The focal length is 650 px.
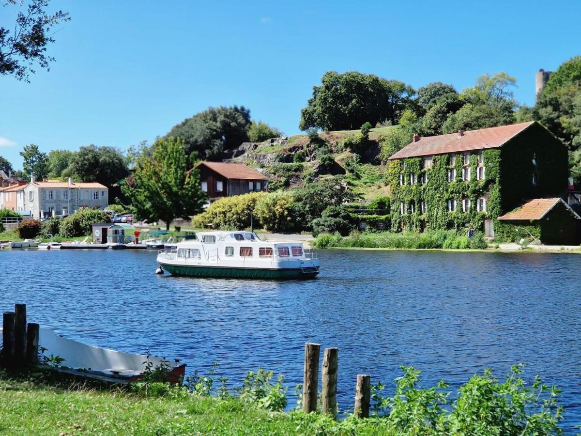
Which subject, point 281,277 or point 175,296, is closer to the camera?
point 175,296

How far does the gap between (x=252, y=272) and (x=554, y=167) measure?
4494cm

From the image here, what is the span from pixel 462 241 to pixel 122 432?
63.3 m

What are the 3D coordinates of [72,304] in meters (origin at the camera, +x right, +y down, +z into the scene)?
(-12.59, 4.99, 37.34)

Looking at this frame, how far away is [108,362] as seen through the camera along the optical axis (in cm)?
1836

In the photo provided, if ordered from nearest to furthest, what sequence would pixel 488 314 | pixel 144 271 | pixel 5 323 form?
pixel 5 323, pixel 488 314, pixel 144 271

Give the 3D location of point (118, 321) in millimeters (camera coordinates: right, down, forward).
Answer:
(-8256, 4981, 31031)

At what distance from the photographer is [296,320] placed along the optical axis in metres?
31.2

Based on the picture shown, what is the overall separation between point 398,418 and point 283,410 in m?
3.30

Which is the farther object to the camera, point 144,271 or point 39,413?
point 144,271

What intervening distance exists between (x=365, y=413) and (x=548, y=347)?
1333 cm

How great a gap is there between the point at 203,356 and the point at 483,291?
22175 mm

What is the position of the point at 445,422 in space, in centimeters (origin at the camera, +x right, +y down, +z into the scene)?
(299, 393, 1247)

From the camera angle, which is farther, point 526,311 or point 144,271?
point 144,271

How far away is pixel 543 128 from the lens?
7475 cm

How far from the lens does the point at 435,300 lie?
3678 centimetres

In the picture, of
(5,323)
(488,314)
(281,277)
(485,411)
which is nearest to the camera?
(485,411)

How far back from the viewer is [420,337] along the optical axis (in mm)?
26297

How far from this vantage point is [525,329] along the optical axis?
27641mm

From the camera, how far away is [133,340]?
26.3 m

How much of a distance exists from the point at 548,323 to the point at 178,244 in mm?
33160

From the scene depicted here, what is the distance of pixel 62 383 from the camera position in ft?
50.2

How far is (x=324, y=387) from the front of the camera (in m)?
13.4
